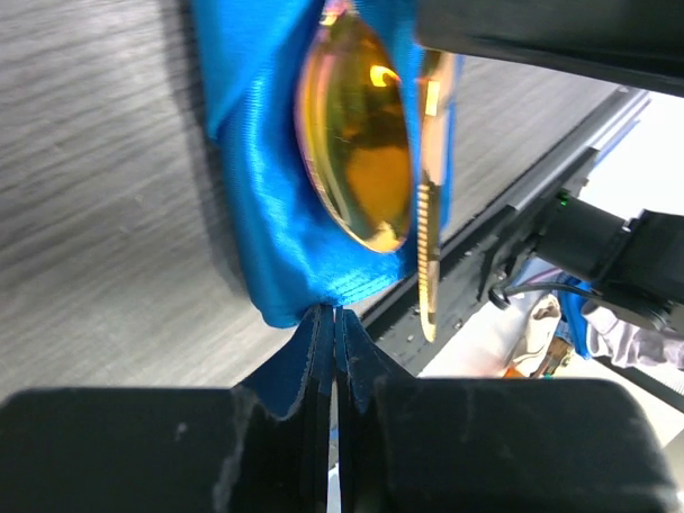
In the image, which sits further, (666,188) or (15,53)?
(666,188)

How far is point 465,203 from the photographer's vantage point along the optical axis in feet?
0.86

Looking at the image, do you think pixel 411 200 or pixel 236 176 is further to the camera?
pixel 411 200

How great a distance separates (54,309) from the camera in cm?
10.1

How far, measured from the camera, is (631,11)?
0.298 ft

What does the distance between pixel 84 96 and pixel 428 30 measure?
0.256 feet

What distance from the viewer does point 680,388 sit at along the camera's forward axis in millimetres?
907

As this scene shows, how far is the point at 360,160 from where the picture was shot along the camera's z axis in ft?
0.40

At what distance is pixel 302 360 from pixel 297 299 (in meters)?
0.05

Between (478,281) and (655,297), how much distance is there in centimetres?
12.7

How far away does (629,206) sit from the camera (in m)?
0.66

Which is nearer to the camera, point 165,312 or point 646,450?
point 646,450

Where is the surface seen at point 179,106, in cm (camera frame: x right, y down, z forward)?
(-3.7, -3.4, 9.9)

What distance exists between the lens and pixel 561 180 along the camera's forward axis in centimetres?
39.8

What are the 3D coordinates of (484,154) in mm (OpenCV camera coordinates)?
(80, -57, 248)

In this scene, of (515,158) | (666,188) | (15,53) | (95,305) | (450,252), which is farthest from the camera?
(666,188)

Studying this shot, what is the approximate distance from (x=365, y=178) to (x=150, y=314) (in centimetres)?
7.1

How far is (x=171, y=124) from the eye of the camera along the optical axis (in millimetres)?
100

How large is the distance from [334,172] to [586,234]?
0.32 meters

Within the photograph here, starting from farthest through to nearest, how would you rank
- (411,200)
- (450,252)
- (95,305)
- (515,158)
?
1. (450,252)
2. (515,158)
3. (411,200)
4. (95,305)

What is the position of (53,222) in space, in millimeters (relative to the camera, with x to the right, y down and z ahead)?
(-60, -7, 91)

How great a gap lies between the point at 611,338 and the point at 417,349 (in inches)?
22.96

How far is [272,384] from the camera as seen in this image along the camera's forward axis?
0.08 m
